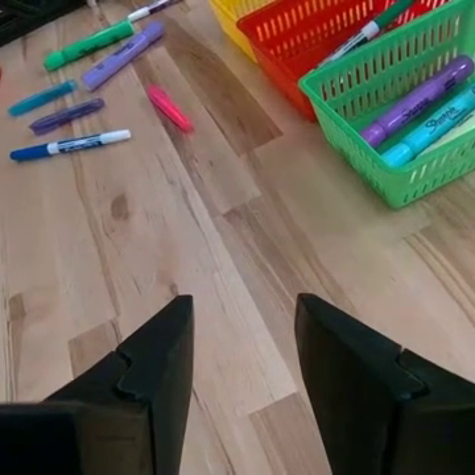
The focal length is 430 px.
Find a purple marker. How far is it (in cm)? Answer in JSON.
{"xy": [96, 77], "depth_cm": 48.4}
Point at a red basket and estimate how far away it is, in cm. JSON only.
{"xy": [296, 31], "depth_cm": 39.4}
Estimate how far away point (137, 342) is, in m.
0.077
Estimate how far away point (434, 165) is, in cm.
25.1
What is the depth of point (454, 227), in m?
0.270
